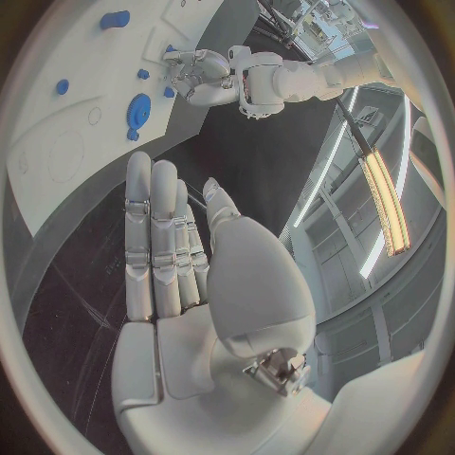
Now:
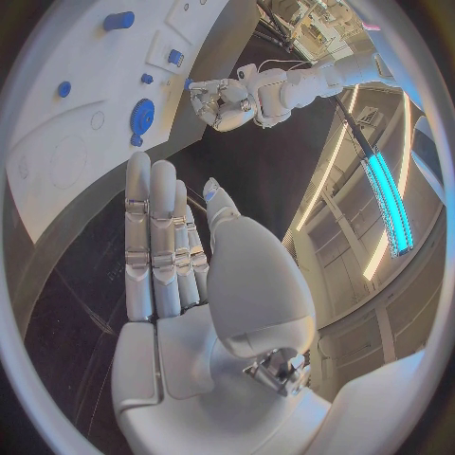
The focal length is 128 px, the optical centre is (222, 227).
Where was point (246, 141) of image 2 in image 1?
[245, 137]
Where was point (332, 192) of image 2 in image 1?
[330, 190]
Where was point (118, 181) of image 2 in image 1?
[116, 175]
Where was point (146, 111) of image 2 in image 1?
[142, 106]
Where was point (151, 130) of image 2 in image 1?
[147, 124]
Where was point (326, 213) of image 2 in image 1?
[324, 211]
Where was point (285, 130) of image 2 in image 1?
[284, 126]
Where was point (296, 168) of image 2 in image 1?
[294, 164]
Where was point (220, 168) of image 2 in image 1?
[217, 163]
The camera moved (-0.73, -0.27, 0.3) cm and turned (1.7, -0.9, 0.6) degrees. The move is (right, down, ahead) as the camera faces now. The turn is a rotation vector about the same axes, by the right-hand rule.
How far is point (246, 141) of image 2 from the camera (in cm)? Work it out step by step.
Same point in image 1: (245, 137)
Lens distortion: too large to triangulate
Depth ~ 104.5 cm
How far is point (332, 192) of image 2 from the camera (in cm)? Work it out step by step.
Same point in image 1: (330, 190)
Lens distortion: too large to triangulate
Depth ~ 253.7 cm
